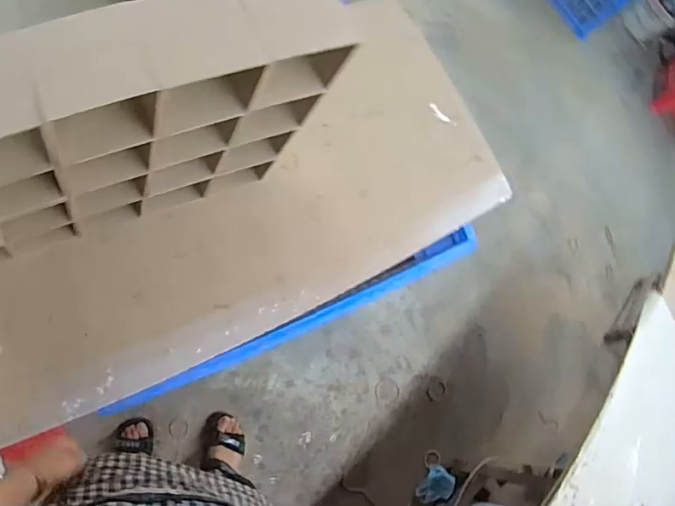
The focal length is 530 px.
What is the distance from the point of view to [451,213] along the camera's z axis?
106.4 centimetres

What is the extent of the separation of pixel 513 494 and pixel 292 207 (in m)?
1.145

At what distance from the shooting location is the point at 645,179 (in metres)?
2.009

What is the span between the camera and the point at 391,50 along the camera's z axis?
1116 millimetres

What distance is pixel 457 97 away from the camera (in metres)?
1.140

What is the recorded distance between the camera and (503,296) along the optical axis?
166.1 centimetres

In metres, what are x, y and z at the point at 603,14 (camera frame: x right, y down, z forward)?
(1.348, -1.044, 2.064)

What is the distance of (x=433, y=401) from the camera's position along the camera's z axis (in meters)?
1.490

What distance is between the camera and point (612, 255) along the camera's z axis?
6.103ft

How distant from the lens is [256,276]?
87.4cm

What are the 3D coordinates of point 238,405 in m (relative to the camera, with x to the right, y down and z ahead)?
(-0.231, 0.379, 1.247)

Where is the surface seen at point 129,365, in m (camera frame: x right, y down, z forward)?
(-0.326, 0.185, 0.777)

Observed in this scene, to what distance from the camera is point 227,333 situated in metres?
0.847
